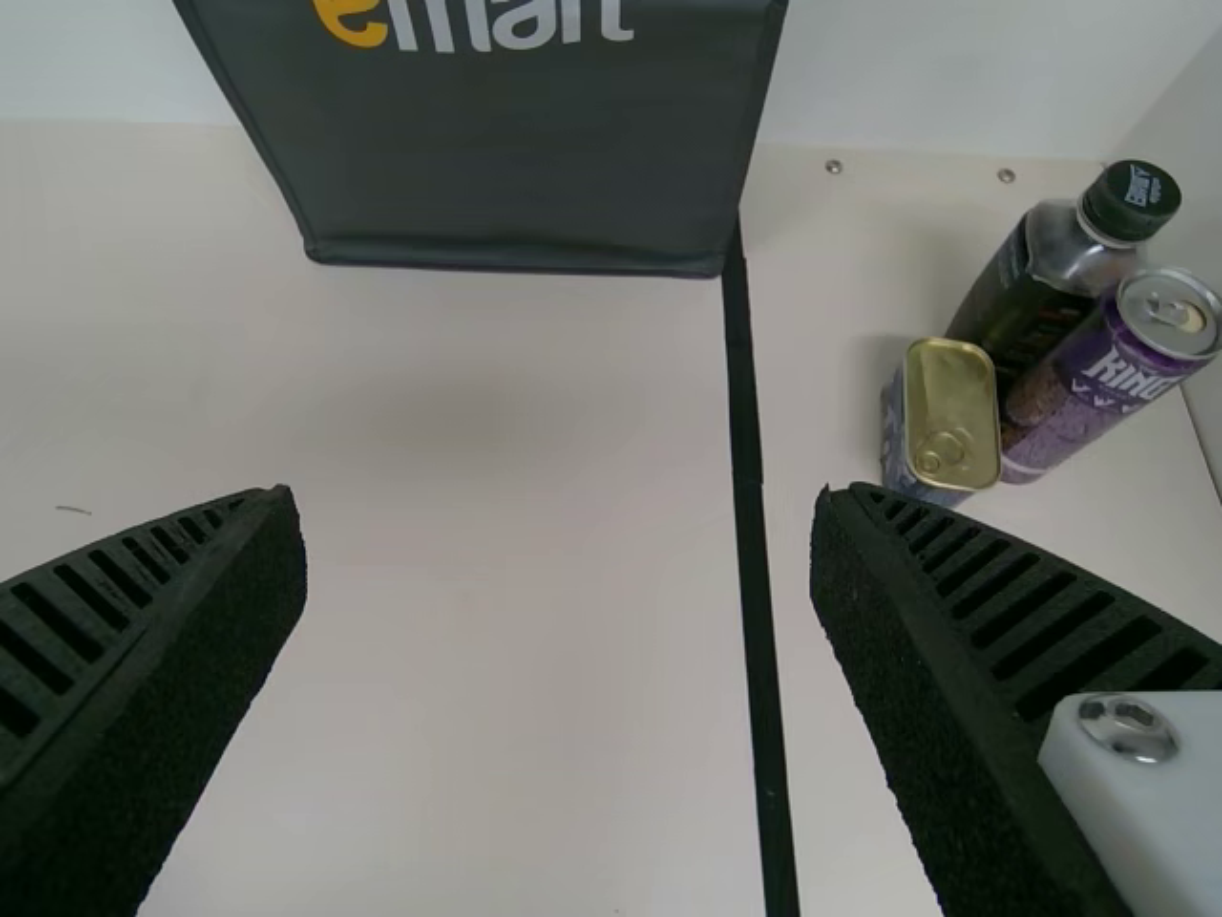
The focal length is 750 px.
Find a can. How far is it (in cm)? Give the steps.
Pixel: (1152, 333)
Opposite edges: (1072, 334), (1130, 415)
Span in the image = sqrt((1130 - 1072)^2 + (415 - 334)^2) = 100 px
Physical span ≈ 5.1 cm
Depth = focal length * physical span / span in the image = 750 * 5.1 / 100 = 38.2 cm
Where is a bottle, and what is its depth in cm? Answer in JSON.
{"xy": [1072, 249], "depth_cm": 39.4}
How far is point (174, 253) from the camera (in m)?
0.527
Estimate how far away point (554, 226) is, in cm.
49.1
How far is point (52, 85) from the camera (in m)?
0.549
